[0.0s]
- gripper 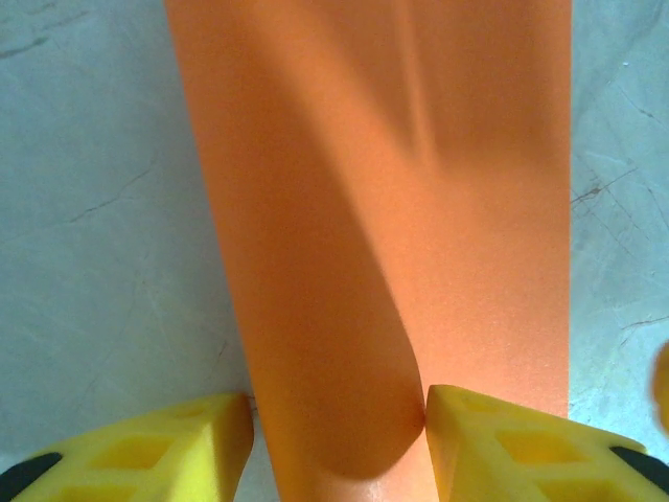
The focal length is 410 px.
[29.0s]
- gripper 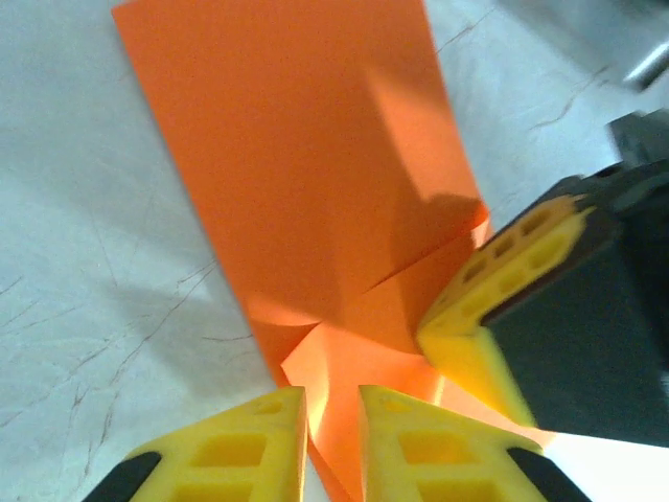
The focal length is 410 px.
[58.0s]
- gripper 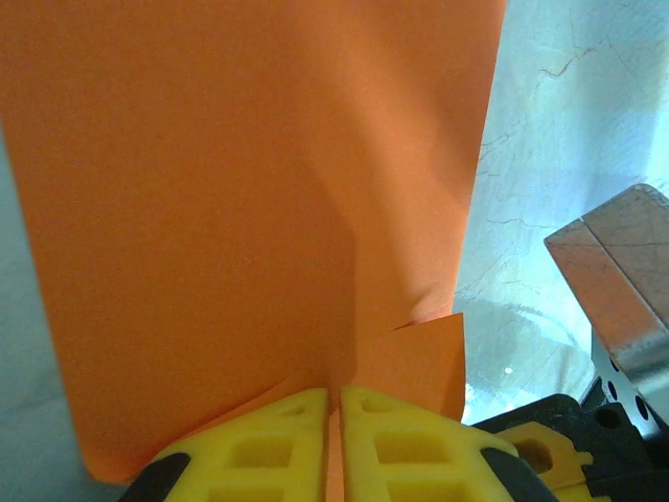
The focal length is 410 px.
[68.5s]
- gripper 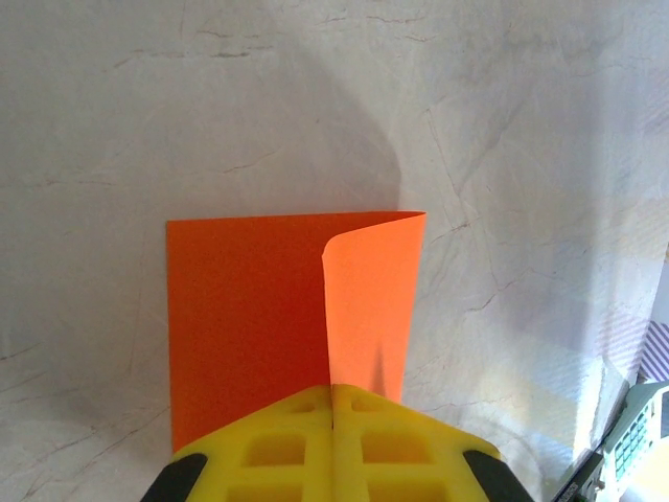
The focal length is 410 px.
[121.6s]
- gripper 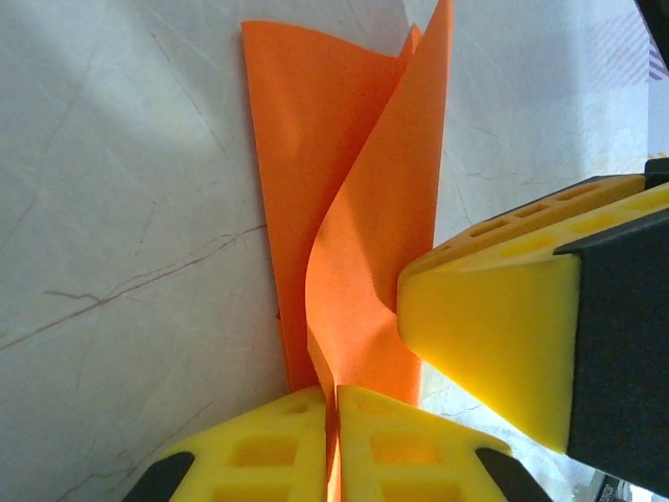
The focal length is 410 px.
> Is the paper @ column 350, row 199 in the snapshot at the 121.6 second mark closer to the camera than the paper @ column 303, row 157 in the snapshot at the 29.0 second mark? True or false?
True.
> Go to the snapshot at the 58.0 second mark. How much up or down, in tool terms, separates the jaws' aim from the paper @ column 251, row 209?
Up: 2 inches.
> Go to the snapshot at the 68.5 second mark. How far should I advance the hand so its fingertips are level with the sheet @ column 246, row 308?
1 inch.
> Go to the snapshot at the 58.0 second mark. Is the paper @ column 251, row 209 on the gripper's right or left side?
Left.
